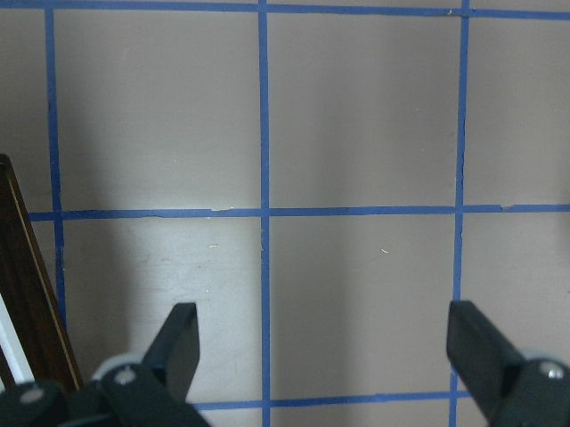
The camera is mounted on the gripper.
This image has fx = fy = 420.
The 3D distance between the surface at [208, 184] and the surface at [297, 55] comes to 18.0 cm.
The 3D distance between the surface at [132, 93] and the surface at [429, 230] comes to 38.2 cm.
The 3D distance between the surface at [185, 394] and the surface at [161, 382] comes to 2.3 cm.
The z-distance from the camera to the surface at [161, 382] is 10.7 cm.
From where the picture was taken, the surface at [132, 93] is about 46.8 cm away.
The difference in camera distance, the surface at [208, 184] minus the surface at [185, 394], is 35.6 cm.
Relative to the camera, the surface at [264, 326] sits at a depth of 50.3 cm.
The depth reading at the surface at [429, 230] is 50.7 cm.
